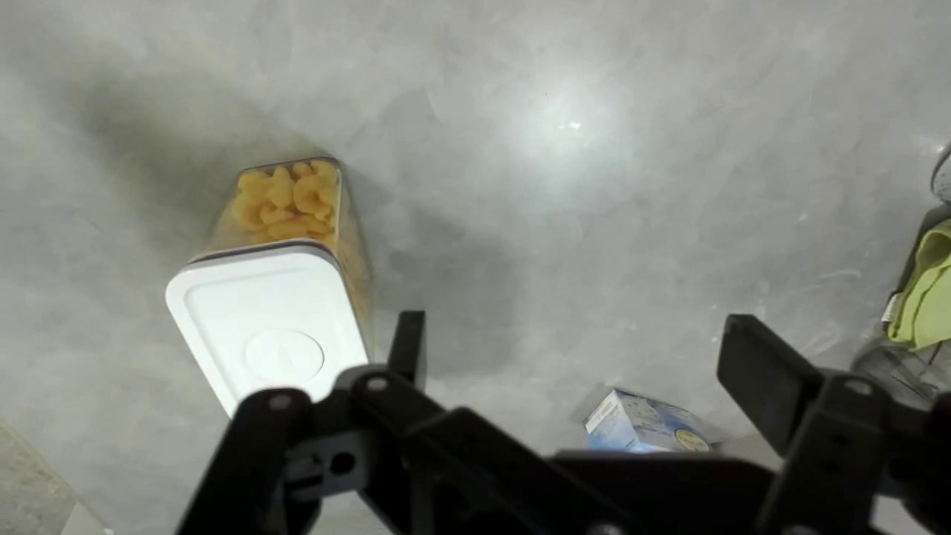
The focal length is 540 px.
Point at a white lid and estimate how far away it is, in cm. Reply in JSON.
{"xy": [258, 302], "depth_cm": 34.1}
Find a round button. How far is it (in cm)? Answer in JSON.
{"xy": [282, 351], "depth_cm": 36.3}
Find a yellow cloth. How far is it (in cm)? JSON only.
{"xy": [919, 328], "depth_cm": 64.5}
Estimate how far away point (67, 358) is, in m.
0.543
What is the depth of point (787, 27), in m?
0.442
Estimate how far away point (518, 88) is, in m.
0.441
